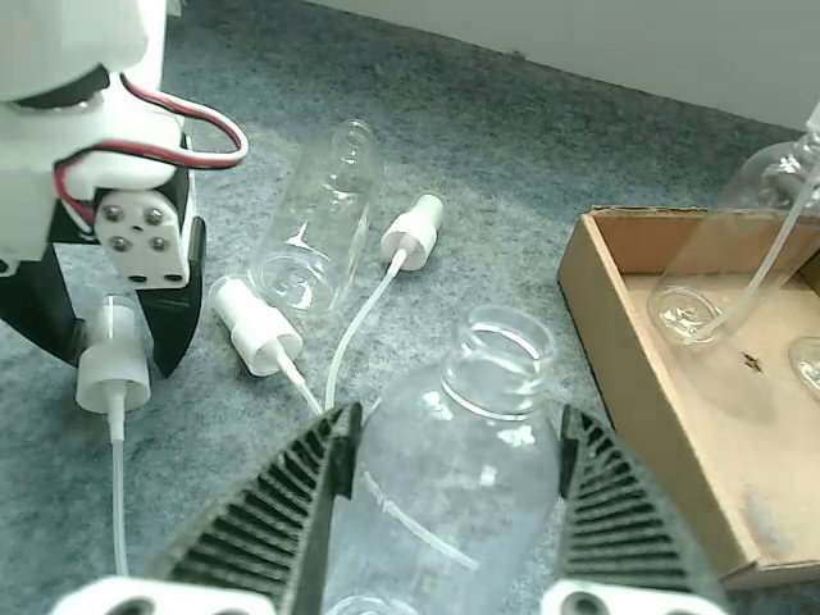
Input: Edge to edge, how wide is the bottle at pixel 305,256?
Output: 4.7 cm.
Input: How far does the cardboard box at pixel 721,422 lie from the point of view of this shot?
Output: 24.9 cm.
